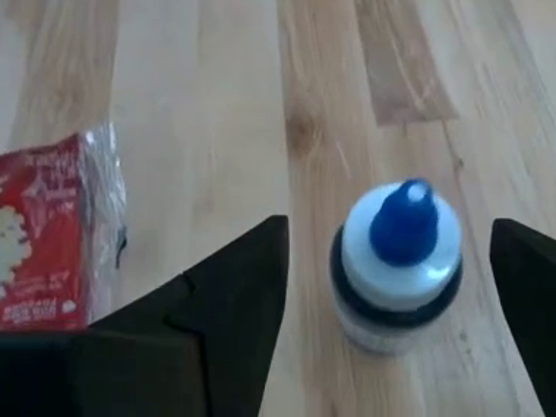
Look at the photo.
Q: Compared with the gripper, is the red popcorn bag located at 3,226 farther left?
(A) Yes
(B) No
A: A
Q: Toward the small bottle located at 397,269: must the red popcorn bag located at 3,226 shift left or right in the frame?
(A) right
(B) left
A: A
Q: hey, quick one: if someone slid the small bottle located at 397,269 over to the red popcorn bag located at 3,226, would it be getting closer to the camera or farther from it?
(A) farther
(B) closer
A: A
